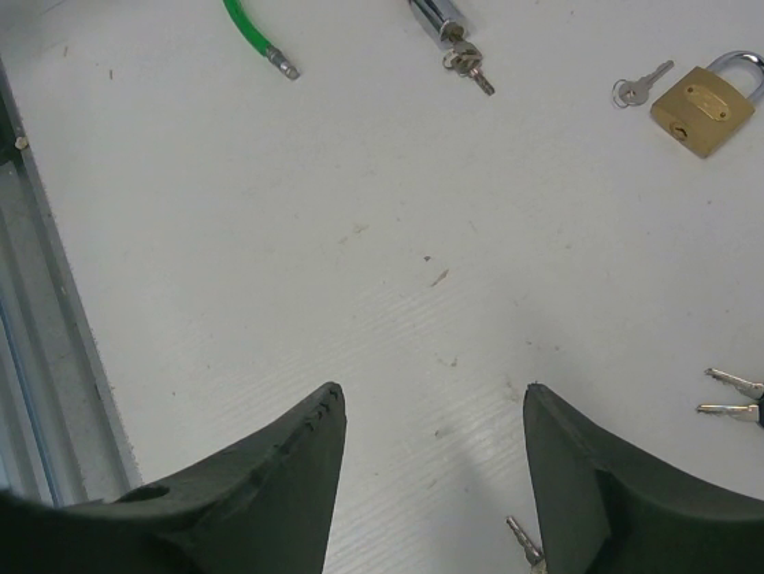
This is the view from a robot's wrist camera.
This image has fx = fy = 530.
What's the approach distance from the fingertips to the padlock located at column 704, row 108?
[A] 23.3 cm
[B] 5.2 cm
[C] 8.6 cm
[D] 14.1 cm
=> A
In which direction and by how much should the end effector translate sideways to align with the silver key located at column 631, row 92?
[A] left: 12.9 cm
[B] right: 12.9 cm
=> B
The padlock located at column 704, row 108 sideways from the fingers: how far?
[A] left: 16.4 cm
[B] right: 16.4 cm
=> B
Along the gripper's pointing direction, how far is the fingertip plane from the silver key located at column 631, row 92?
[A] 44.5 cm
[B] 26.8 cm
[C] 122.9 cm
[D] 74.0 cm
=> B
